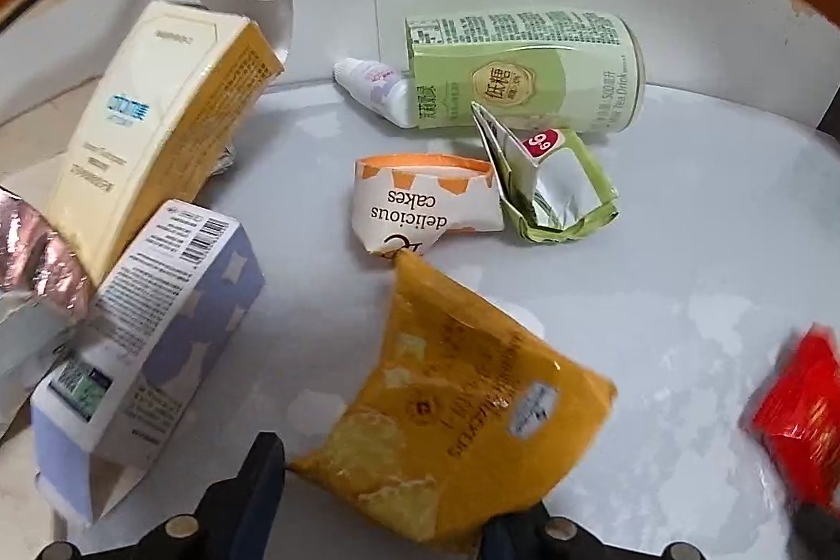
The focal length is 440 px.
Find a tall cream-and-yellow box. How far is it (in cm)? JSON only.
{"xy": [161, 123], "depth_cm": 10.8}
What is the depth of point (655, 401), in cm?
12.5
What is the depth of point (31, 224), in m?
0.111
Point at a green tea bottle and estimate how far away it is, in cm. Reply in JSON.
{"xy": [531, 73], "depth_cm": 13.6}
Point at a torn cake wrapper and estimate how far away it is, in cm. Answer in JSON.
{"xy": [424, 205], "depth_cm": 14.0}
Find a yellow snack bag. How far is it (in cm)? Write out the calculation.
Pixel: (460, 415)
Edges: (382, 526), (513, 318)
Span in pixels = sqrt((513 - 382)^2 + (526 - 318)^2) = 246 px
Real span ≈ 5.6 cm
Distance from the camera = focal length * real span / span in pixels = 440 * 5.6 / 246 = 10.0 cm
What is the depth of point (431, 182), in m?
0.137
